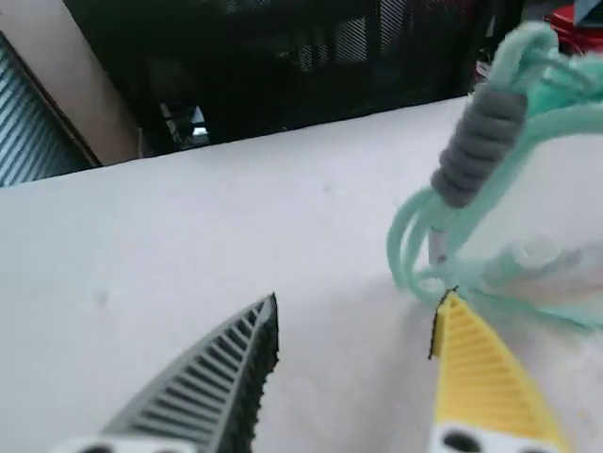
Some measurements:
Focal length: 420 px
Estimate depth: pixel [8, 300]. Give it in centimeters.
36 cm

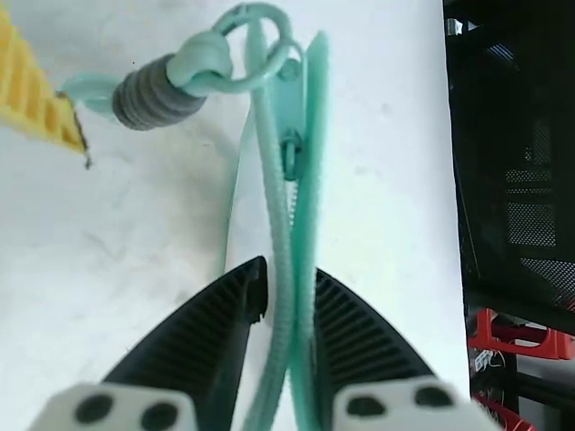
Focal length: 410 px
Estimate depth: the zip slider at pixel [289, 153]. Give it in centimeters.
12 cm

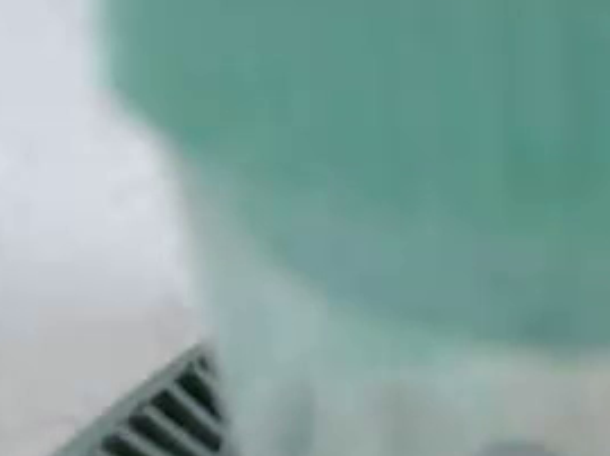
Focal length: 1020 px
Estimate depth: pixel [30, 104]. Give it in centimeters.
32 cm

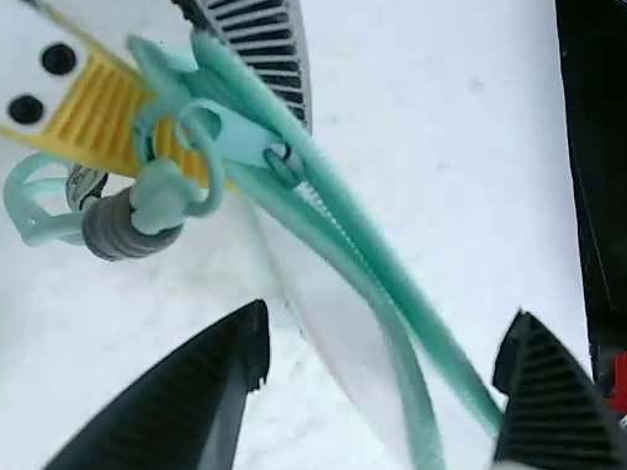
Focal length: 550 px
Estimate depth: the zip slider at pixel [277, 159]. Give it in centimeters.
11 cm

